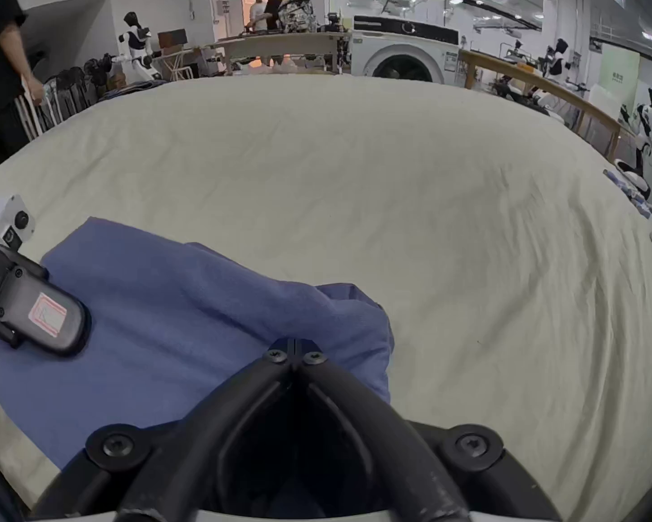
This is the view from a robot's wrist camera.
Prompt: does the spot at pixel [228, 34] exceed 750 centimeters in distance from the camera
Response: no

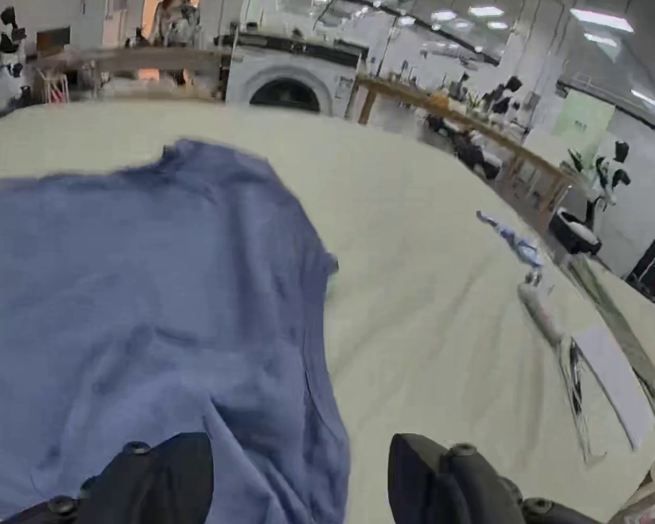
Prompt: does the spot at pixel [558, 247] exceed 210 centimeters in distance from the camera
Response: yes

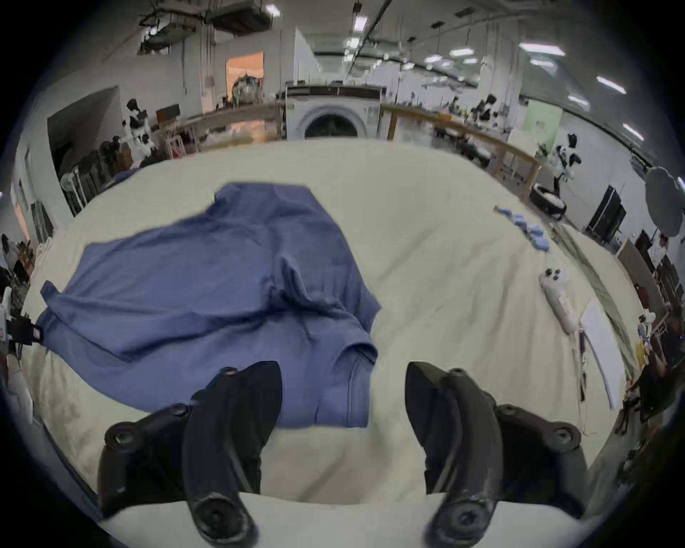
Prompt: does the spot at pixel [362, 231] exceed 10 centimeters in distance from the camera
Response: yes

